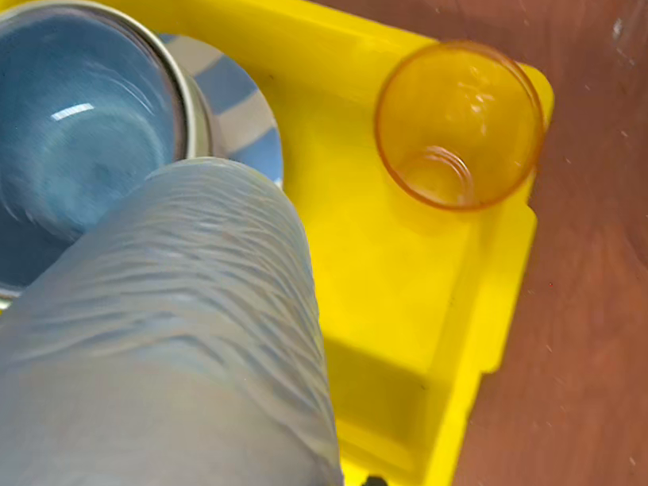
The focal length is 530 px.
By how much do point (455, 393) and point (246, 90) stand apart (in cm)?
23.8

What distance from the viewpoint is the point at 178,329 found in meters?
0.098

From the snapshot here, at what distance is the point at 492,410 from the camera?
1.251ft

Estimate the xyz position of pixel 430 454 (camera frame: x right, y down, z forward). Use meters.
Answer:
(0.058, 0.106, 0.295)

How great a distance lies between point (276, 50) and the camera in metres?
0.389

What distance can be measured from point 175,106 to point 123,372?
0.211 m

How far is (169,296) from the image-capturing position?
0.344ft

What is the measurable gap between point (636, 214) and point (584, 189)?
4.1 cm

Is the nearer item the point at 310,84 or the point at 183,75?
the point at 183,75

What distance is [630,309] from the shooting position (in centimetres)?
37.9

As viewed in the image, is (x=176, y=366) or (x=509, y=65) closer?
(x=176, y=366)

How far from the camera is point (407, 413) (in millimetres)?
383

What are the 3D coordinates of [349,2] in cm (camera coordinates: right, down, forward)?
(2.1, -19.1, 44.0)

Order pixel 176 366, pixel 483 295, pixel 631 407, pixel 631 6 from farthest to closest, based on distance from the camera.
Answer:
pixel 631 6 → pixel 631 407 → pixel 483 295 → pixel 176 366

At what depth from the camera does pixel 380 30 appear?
1.063 feet

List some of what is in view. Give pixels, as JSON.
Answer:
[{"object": "amber tumbler", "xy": [458, 125]}]

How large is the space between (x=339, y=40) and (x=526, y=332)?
0.765ft

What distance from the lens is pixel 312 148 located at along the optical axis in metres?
0.417
